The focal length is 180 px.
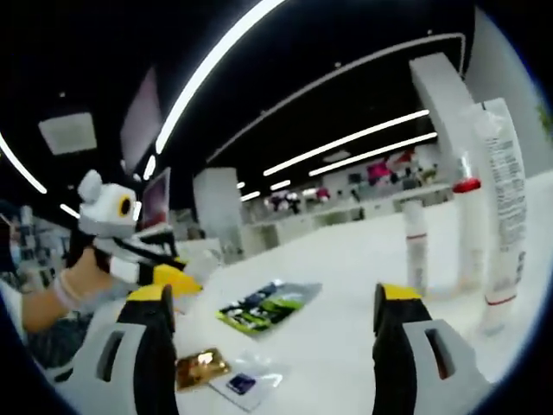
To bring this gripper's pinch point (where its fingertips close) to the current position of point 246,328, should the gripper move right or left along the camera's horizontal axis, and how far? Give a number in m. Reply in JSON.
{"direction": "left", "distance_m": 0.051}

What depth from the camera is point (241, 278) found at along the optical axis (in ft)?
1.47

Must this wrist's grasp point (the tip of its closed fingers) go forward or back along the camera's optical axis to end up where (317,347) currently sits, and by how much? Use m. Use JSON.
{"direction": "forward", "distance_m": 0.022}

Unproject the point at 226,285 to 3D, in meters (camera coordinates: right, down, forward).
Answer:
(-0.119, 0.195, 0.414)

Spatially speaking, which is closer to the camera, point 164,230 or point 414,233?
point 414,233

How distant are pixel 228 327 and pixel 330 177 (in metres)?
4.72

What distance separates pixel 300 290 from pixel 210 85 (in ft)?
9.27

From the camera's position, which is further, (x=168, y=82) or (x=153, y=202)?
(x=168, y=82)

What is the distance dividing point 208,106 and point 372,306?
327.0 centimetres

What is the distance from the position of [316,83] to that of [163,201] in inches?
104.83

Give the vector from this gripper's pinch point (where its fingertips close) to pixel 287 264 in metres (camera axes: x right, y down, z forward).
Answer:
(0.022, 0.105, 0.361)

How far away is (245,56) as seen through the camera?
5.739ft

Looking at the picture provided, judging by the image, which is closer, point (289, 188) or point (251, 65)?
point (251, 65)

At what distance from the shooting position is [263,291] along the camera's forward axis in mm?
334

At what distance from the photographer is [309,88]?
237.5 cm

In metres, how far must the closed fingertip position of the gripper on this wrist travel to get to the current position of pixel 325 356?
0.10

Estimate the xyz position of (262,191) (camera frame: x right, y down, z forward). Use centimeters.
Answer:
(-36.3, -43.1, 520.8)

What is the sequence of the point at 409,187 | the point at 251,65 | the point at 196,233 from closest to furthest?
the point at 251,65, the point at 409,187, the point at 196,233

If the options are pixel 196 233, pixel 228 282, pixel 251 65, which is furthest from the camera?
pixel 196 233

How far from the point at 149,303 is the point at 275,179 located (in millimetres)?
5113

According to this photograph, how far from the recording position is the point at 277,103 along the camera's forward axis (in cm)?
273.5

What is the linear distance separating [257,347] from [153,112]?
788mm

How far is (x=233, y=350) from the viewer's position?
0.543 ft

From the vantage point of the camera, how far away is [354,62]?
5.695 ft

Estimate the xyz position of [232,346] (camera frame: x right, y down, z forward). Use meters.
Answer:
(-0.052, 0.172, 0.174)

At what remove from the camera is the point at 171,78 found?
1607mm

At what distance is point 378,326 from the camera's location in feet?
0.23
